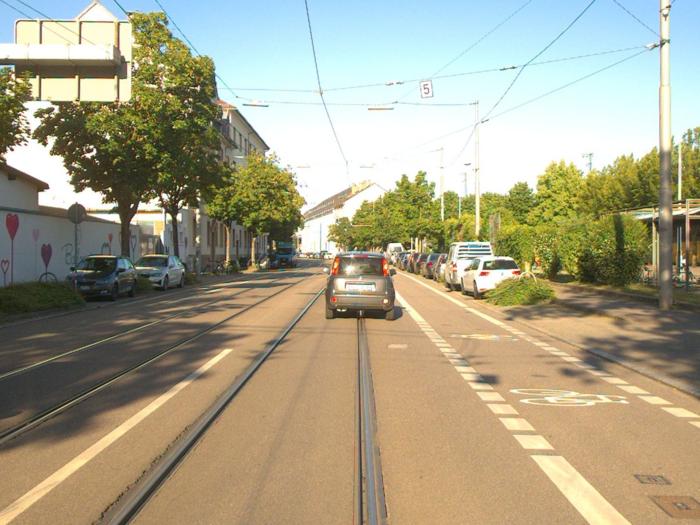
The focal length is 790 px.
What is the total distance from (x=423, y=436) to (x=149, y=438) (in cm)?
228

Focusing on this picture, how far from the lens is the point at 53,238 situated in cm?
3146

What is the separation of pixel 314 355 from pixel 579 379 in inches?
152

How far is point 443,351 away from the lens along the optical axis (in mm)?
12521

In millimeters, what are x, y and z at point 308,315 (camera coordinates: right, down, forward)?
(-1016, 1223, 19375)

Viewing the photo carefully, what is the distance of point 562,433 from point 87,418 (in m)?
4.36

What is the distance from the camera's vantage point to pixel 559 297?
965 inches

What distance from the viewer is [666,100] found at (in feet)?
64.2

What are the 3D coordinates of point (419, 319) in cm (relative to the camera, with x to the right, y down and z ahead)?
(162, 128, 1846)

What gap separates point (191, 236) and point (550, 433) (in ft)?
171

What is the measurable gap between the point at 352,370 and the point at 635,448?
454 centimetres

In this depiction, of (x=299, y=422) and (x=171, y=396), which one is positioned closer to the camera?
(x=299, y=422)

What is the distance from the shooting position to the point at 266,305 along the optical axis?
75.2 ft

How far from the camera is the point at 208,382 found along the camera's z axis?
31.0 feet

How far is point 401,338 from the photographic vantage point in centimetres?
1432

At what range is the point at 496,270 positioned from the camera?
91.5ft

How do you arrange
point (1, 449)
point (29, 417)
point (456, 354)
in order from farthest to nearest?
point (456, 354) → point (29, 417) → point (1, 449)

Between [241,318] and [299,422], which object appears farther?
[241,318]

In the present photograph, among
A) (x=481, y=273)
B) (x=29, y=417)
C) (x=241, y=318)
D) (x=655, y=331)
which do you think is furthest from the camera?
(x=481, y=273)

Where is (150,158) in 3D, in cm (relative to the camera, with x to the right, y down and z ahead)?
(-780, -388, 3125)

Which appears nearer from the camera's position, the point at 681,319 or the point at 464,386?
the point at 464,386

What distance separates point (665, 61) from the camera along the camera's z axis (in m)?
19.5

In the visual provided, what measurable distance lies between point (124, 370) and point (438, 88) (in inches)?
474
